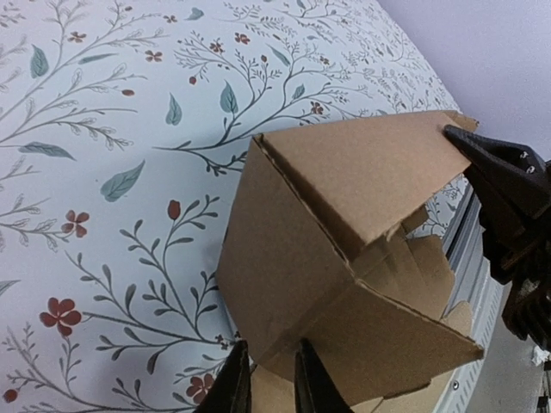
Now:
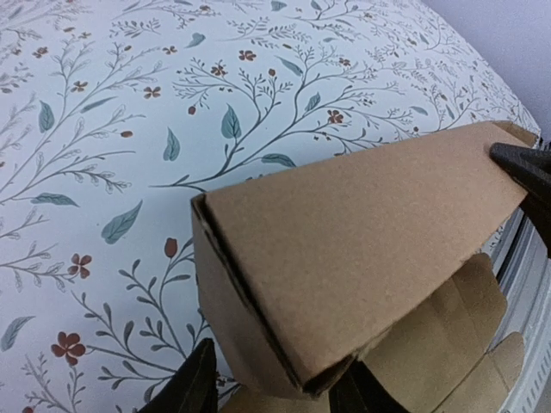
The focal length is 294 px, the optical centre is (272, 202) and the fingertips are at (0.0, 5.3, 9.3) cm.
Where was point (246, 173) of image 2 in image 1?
[243, 146]
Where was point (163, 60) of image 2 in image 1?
[164, 27]
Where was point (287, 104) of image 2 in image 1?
[277, 90]
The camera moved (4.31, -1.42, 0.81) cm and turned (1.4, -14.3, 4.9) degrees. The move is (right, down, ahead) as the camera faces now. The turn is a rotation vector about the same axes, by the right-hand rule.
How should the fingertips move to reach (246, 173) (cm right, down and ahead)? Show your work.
Match in image 1: (243, 146)
Lens distortion: small
With the camera's turn undone = (243, 146) rotated by (-1.4, 14.3, -4.9) degrees = (312, 153)
Parallax in x = 312 − 246 = 66 px
Pixels from centre = 312 − 272 = 40 px
Depth = (focal length × move right − pixels from centre × move ahead) ÷ parallax = (294 × 4.31 − 40 × 0.81) ÷ 66 = (1267.14 − 32.4) ÷ 66 = 1234.74 ÷ 66 = 18.7 cm
Right of the camera = (x − centre x) × depth ÷ focal length = (246 − 272) × 18.7 ÷ 294 = -1.7 cm
Down from the camera = (y − centre y) × depth ÷ focal length = (173 − 202) × 18.7 ÷ 294 = -1.8 cm
Offset = (right, down, depth) − fingertips = (-1.7, -1.8, 18.7) − (0.0, 5.3, 9.3) = (-1.7, -7.1, 9.4) cm
Between the fingers? no
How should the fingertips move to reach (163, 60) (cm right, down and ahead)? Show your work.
Match in image 1: (164, 27)
Lens distortion: too large to triangulate
Depth by eye ≈ 21.3 cm
Right of the camera ≈ -9.1 cm
Down from the camera ≈ -11.7 cm
Offset = (right, down, depth) − fingertips = (-9.1, -11.7, 21.3) − (0.0, 5.3, 9.3) = (-9.1, -17.0, 12.0) cm
Between the fingers? no
